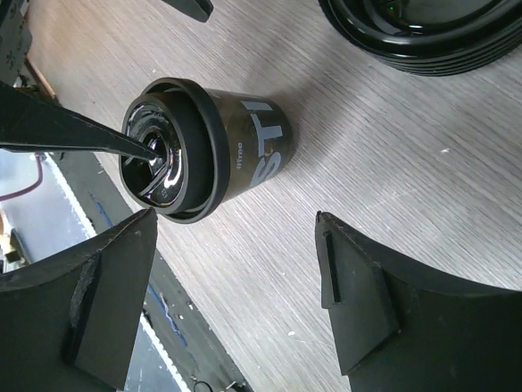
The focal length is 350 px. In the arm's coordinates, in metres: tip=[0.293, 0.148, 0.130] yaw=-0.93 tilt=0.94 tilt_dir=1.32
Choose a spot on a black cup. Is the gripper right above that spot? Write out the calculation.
Black cup: at (221, 142)
Going straight down, the gripper lands at: (350, 178)
Offset right in the image: about -0.031 m
Offset up in the image: about 0.028 m
Image right, in the arm's axes = (cos(yaw), sin(yaw)) = (cos(-0.93), sin(-0.93)) = (0.598, -0.802)
Image up, in the arm's axes = (-sin(yaw), cos(yaw)) = (0.802, 0.598)
Move = offset right * image right + offset up * image up = -0.031 * (0.598, -0.802) + 0.028 * (0.802, 0.598) = (0.004, 0.042) m
New position = tip + move = (0.293, 0.148) + (0.004, 0.042) = (0.297, 0.190) m
Distance to move = sqrt(0.004^2 + 0.042^2) = 0.042 m
Lined up (within 0.02 m)? 0.042 >= 0.02, so no
